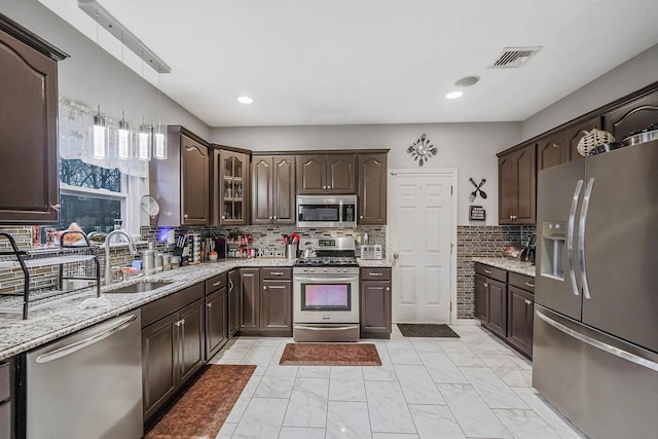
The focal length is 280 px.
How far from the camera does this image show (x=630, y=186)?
4.97 ft

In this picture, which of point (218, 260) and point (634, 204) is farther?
point (218, 260)

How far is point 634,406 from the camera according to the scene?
1.50m

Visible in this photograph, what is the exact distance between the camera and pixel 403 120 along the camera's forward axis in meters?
3.82

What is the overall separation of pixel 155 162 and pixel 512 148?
13.6ft

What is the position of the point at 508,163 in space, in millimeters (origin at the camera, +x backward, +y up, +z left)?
(-3598, 716, -2312)

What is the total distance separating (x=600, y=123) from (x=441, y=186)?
5.72 ft

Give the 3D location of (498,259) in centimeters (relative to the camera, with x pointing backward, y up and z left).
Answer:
(-367, -53, -222)

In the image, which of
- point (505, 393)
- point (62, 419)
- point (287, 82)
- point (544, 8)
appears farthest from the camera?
point (287, 82)

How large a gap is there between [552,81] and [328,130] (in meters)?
2.54

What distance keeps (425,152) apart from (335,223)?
162 cm

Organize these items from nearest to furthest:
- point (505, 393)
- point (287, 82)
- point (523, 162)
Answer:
point (505, 393) < point (287, 82) < point (523, 162)

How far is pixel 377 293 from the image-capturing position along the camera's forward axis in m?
3.33

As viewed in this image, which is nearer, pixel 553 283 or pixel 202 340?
pixel 553 283

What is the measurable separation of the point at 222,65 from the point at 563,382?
11.9ft

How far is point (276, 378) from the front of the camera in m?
2.52

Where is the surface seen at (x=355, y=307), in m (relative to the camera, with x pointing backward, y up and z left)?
(-3.28, -1.04, -0.31)

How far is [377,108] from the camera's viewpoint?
339cm

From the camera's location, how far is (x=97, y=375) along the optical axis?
1.45 m

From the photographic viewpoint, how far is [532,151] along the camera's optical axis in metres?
3.15

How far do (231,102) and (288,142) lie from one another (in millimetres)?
1001

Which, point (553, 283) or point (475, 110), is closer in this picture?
point (553, 283)

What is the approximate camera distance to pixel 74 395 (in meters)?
1.33
